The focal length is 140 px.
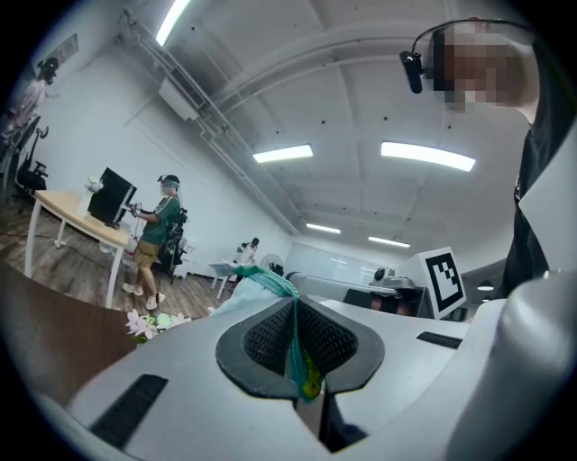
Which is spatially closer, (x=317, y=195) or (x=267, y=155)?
(x=267, y=155)

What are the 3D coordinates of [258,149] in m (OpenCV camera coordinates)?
(-0.933, -2.169, 3.298)

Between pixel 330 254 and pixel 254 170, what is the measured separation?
4.09 meters

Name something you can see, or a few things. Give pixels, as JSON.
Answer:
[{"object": "pencil pouch", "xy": [262, 278]}]

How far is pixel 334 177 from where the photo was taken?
3.41 m

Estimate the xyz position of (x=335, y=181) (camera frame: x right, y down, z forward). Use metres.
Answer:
(1.160, -1.312, 3.509)

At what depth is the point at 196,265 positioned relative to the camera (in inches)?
114.54

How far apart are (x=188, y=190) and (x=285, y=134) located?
2.43 metres

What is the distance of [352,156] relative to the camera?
255.3 cm

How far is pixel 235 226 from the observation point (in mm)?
3745

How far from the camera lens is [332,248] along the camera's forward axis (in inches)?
210.94

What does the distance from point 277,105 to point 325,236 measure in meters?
4.80

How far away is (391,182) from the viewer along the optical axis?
8.865 ft

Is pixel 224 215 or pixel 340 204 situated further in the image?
pixel 340 204

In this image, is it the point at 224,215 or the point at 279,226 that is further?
the point at 279,226

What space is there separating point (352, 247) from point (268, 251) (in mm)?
3312

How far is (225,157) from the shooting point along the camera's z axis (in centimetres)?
257.2

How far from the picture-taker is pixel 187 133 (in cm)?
209.1
